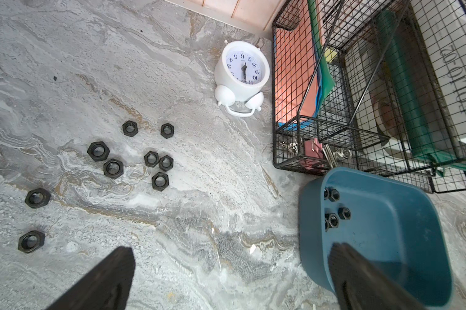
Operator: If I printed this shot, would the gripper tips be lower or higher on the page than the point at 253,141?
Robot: lower
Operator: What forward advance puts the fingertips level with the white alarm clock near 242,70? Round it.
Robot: 11 in
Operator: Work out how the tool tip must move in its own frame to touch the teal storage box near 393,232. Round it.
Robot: 12 in to the right, 9 in down, 8 in forward
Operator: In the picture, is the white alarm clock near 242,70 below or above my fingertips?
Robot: above
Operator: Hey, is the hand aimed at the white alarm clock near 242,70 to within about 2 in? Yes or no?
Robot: yes
